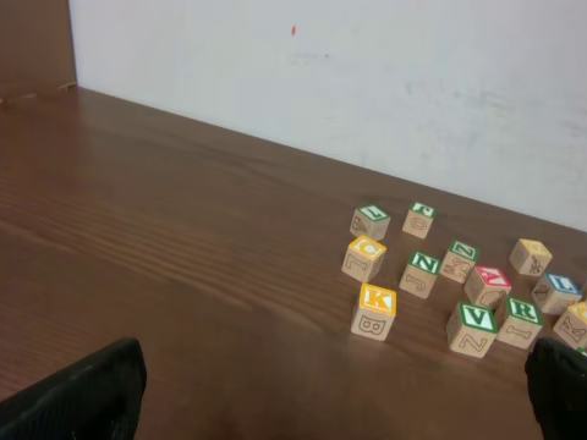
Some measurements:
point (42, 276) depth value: 32.7 centimeters
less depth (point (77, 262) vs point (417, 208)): point (77, 262)
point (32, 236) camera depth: 36.4 centimeters
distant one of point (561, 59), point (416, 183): point (416, 183)
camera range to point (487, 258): 45.2 centimeters
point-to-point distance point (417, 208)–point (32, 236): 38.6 centimeters
